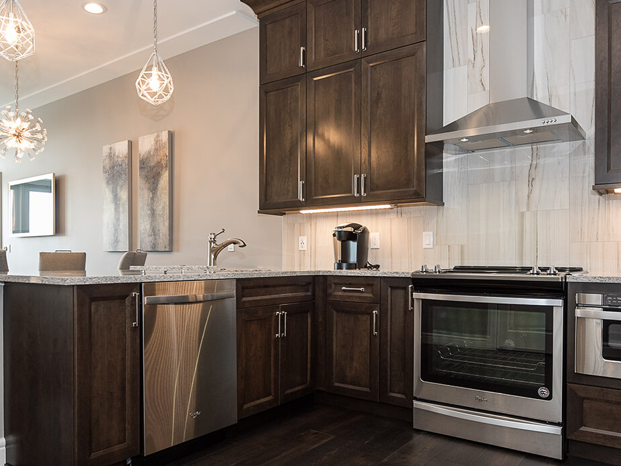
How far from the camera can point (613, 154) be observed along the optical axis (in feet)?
9.10

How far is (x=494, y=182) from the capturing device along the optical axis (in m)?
3.34

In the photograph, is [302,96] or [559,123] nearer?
[559,123]

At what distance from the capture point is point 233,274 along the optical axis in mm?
2814

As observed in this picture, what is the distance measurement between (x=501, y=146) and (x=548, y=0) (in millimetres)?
865

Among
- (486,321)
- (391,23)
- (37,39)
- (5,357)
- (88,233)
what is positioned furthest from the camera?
(88,233)

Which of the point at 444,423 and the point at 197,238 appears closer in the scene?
the point at 444,423

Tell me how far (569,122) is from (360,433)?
1.94 metres

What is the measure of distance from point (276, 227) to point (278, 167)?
0.56 m

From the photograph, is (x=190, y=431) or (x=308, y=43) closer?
(x=190, y=431)

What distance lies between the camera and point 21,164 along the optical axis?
676cm

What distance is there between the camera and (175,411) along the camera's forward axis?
8.03ft

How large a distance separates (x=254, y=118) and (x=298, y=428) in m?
2.47

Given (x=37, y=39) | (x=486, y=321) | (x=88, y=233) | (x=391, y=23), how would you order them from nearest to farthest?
1. (x=486, y=321)
2. (x=391, y=23)
3. (x=37, y=39)
4. (x=88, y=233)

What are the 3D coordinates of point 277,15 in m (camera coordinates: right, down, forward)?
(-0.25, -1.61, 3.93)

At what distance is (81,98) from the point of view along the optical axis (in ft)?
19.5

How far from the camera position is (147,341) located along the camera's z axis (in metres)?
2.32

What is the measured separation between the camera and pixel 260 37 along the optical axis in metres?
4.02

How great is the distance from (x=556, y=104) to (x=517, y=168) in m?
0.41

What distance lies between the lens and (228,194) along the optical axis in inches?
177

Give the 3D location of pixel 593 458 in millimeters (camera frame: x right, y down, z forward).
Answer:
(1335, 1065, 2594)

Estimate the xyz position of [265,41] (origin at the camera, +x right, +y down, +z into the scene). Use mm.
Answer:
(-342, -1433, 3977)

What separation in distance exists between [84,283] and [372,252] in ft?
7.19
